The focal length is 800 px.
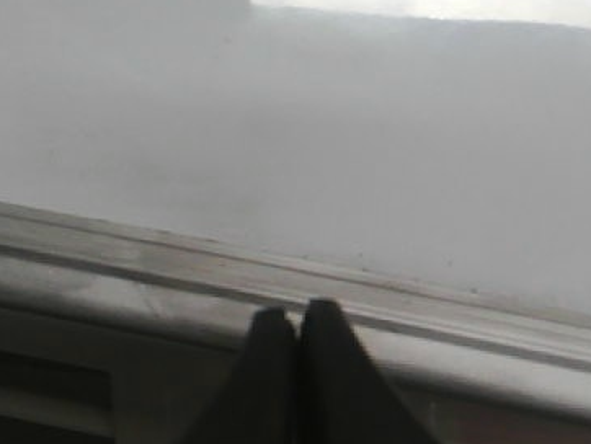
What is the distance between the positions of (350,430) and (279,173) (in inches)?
4.53

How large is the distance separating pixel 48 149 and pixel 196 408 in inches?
2.81

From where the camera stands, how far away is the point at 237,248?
0.575ft

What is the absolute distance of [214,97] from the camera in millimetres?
195

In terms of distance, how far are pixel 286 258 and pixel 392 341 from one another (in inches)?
1.24

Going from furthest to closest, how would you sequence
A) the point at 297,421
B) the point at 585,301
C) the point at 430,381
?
the point at 585,301 → the point at 430,381 → the point at 297,421

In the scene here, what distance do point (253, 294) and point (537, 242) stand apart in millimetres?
71

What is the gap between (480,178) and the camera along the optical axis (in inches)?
7.54

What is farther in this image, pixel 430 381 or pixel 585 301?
pixel 585 301

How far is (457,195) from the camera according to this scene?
191mm

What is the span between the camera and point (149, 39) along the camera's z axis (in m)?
0.198

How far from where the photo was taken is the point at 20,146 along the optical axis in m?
0.194

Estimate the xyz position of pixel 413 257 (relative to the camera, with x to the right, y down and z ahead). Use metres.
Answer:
(0.028, 0.008, 0.189)

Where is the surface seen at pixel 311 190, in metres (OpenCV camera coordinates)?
(0.004, -0.008, 0.192)

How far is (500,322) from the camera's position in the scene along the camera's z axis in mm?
157

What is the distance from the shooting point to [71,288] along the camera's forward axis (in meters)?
0.164

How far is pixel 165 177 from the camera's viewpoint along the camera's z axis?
0.193 meters

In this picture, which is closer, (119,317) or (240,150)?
(119,317)

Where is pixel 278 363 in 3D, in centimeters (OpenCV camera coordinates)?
(-0.2, 1.7, 9.6)

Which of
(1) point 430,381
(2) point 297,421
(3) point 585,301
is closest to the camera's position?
(2) point 297,421

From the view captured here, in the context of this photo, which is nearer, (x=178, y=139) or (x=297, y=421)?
(x=297, y=421)
